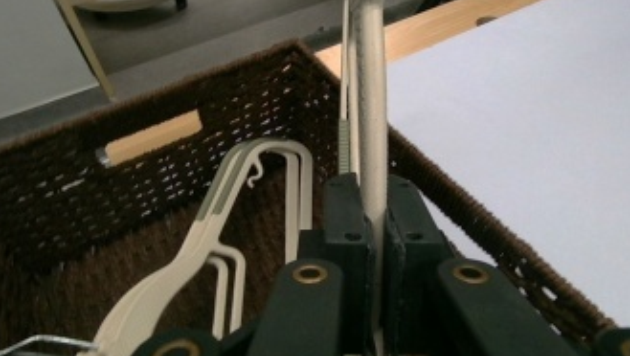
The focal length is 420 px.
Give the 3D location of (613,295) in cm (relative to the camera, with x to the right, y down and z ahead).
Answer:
(23.2, 9.2, 31.4)

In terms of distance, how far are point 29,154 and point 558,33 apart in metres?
0.612

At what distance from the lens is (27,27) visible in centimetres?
114.8

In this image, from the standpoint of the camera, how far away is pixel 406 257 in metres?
0.077

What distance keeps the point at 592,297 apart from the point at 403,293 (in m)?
0.316

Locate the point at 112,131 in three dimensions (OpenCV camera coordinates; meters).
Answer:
(-0.143, -0.033, 0.295)

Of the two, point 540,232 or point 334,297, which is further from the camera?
point 540,232

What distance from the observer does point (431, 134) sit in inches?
16.99

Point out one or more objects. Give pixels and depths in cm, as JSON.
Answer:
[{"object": "basket", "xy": [207, 98], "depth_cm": 32.2}]

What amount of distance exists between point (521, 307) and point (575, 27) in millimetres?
637

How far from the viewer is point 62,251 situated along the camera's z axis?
0.331 meters

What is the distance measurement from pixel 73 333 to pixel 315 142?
23.7cm

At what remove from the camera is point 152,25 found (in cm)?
171.6

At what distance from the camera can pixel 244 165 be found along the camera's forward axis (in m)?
0.337

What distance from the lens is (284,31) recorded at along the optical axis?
167.2 centimetres

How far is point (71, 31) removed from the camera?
4.101 ft

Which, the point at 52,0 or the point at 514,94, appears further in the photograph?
the point at 52,0
